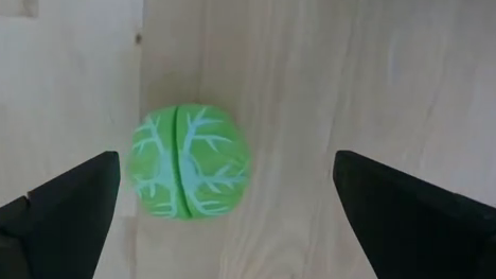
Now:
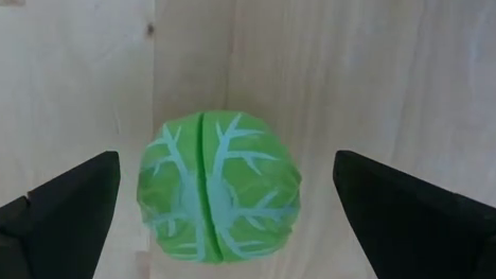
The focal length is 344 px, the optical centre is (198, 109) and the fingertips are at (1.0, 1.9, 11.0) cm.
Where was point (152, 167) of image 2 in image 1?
[138, 145]
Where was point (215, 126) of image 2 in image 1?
[186, 116]
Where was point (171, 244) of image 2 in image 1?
[151, 204]
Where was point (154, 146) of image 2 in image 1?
[140, 131]
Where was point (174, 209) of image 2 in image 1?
[154, 177]
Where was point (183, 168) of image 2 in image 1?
[161, 146]
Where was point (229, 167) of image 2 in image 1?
[195, 147]
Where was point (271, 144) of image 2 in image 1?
[228, 130]
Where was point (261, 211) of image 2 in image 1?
[218, 179]
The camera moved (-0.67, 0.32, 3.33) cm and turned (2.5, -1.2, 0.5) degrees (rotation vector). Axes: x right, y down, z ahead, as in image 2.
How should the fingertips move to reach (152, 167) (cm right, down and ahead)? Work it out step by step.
Match in image 1: (138, 145)
Lens distortion: small
With the camera's turn undone = (138, 145) rotated by (-2.5, 1.2, -0.5) degrees = (145, 161)
Parallax in x = 145 - 152 = -7 px, too small to triangulate
Estimated depth ~ 10.3 cm
Right of the camera = (x - centre x) * depth / focal length = (152 - 198) * 10.3 / 344 = -1.4 cm
Down from the camera = (y - centre y) * depth / focal length = (167 - 109) * 10.3 / 344 = 1.7 cm
From the fingertips = (right, down, depth) - fingertips = (-1.4, 1.7, 10.3) - (1.0, 1.9, 11.0) = (-2.4, -0.2, -0.7) cm
Between the fingers? maybe
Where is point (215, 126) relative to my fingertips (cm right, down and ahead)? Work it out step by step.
Match in image 1: (186, 116)
Lens distortion: small
With the camera's turn undone = (186, 116) rotated by (-2.5, 1.2, -0.5) degrees = (193, 131)
Parallax in x = 193 - 215 = -22 px
Pixels from centre = 193 - 198 = -5 px
Depth = (focal length * move right - pixels from centre * move ahead) / parallax = (344 * (-0.67) - (-5) * 3.33) / (-22) = (-230.48 - (-16.65)) / (-22) = -213.83 / (-22) = 9.7 cm
Right of the camera = (x - centre x) * depth / focal length = (215 - 198) * 9.7 / 344 = 0.5 cm
Down from the camera = (y - centre y) * depth / focal length = (126 - 109) * 9.7 / 344 = 0.5 cm
From the fingertips = (right, down, depth) - fingertips = (0.5, 0.5, 9.7) - (1.0, 1.9, 11.0) = (-0.5, -1.4, -1.3) cm
Between the fingers? maybe
